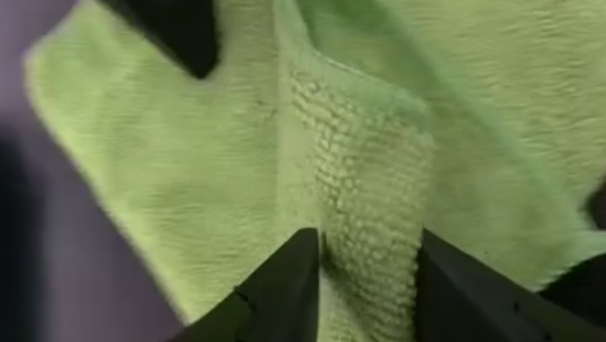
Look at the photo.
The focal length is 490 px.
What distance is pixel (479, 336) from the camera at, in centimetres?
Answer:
Around 6.7 centimetres
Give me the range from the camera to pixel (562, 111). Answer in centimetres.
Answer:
Around 12.5 centimetres
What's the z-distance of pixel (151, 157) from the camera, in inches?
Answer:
Around 7.2 inches
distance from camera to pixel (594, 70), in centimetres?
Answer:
Around 12.3 centimetres
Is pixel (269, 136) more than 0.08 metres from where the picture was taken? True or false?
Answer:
True
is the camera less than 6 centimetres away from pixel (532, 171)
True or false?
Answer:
False
